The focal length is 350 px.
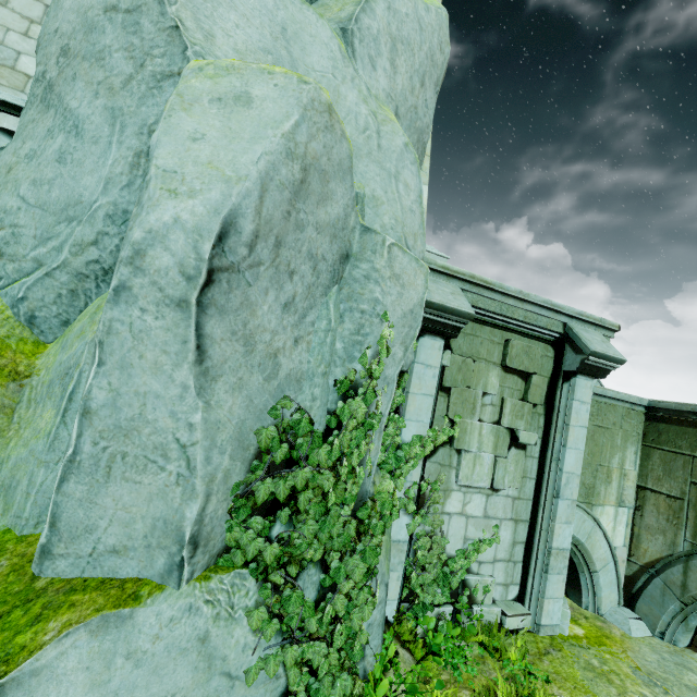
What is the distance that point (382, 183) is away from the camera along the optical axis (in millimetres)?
4551

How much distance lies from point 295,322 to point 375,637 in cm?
396

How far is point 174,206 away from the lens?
2260 millimetres

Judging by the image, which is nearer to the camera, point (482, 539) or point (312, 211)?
point (312, 211)

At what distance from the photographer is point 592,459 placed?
7.72 m

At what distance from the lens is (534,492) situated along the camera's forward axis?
6.79 meters

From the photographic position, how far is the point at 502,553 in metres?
6.55

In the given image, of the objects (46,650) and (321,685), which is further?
(321,685)

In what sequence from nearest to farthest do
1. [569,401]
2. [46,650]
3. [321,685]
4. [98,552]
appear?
[46,650] < [98,552] < [321,685] < [569,401]

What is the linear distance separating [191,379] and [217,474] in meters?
0.75

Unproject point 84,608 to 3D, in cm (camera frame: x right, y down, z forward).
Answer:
(-175, 172, 231)

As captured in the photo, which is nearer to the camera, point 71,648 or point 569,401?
point 71,648

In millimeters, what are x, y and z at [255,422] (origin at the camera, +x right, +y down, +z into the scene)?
(-758, 599, 2838)

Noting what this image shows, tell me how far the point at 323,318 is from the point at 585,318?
6.06m

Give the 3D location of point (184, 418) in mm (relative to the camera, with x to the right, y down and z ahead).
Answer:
(-1151, 493, 2447)

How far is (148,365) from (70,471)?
97 centimetres

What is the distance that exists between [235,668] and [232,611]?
402mm

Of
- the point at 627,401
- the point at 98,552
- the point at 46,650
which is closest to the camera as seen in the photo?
the point at 46,650

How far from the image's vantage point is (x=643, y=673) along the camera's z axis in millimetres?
5957

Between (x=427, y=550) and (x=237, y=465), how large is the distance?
4.73 meters

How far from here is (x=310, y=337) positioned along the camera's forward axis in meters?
3.28

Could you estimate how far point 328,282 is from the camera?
339 centimetres

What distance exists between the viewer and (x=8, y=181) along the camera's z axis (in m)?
3.82
